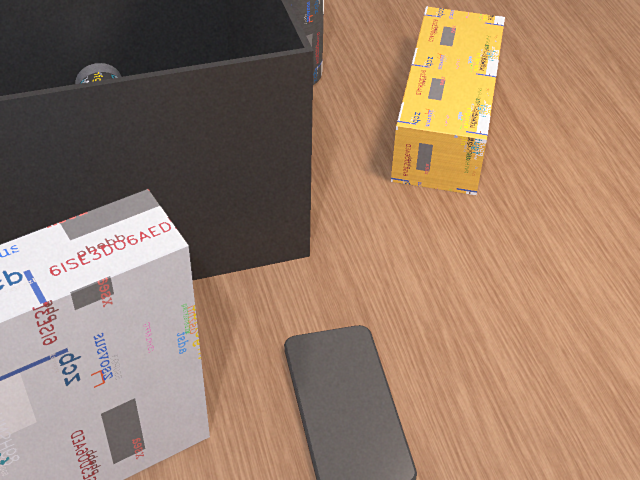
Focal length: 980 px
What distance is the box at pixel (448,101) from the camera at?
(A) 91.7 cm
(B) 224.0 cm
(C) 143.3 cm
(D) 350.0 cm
A
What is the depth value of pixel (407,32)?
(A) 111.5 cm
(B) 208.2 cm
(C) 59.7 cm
A
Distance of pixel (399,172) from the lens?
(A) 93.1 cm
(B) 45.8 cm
A
